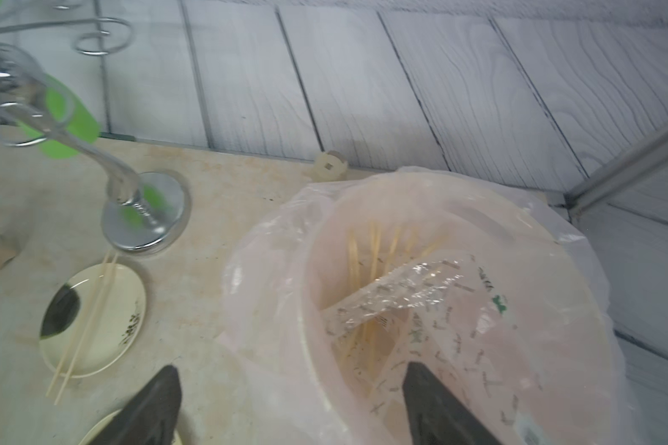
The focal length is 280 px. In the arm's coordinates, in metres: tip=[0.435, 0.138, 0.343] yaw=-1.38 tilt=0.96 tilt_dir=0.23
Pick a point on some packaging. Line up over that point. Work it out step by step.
Packaging: pixel (408, 264)
Going straight down, the gripper lands at: (304, 371)
Offset right in the image ≈ 0.087 m
Offset up in the image ≈ 0.074 m
Image right, in the arm's axes = (cos(yaw), sin(yaw)) = (cos(-1.38), sin(-1.38)) = (0.190, -0.982)
Image up, in the arm's axes = (-sin(yaw), cos(yaw)) = (0.982, 0.190)
Move = offset right * image right + offset up * image up = 0.087 * (0.190, -0.982) + 0.074 * (0.982, 0.190) = (0.089, -0.071) m
New position = tip + move = (0.435, 0.138) + (0.089, -0.071) = (0.524, 0.067) m
Length of the move = sqrt(0.089^2 + (-0.071)^2) = 0.114 m
Lined up to begin with (within 0.02 m)? 0.114 >= 0.02, so no
